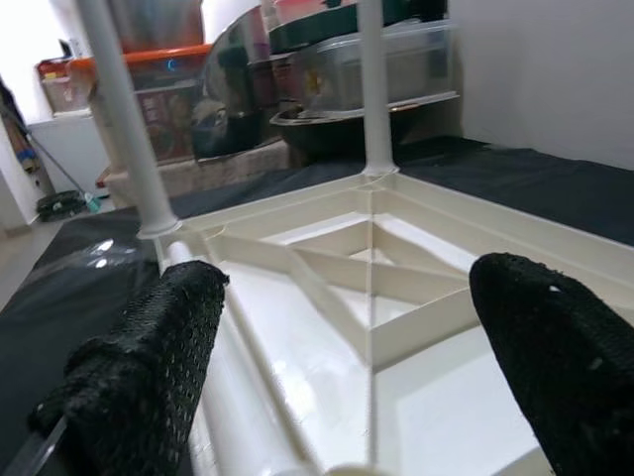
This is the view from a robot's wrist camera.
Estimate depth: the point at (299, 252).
Estimated at 0.403 m.

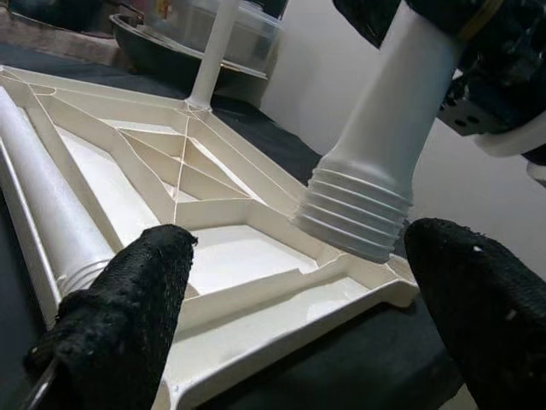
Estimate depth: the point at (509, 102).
Estimated at 0.182 m.

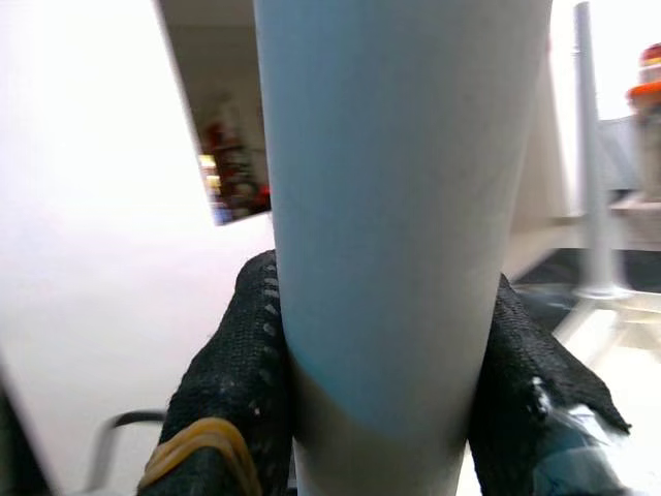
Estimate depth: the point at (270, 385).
Estimated at 0.057 m.

